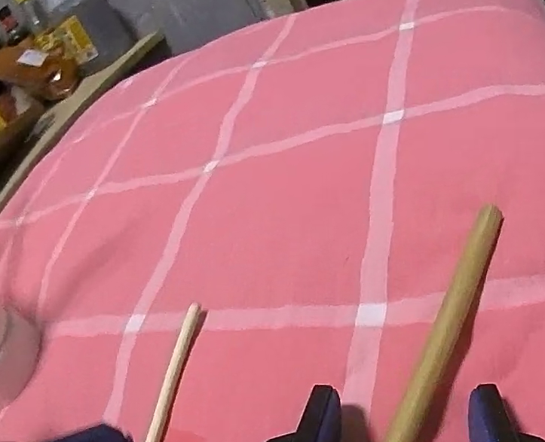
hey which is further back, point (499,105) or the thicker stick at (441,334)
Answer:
point (499,105)
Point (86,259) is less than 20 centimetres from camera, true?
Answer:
no
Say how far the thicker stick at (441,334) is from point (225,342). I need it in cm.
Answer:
7.9 centimetres
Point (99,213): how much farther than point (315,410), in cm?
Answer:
18.5 centimetres
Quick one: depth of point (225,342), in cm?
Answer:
16.4 centimetres
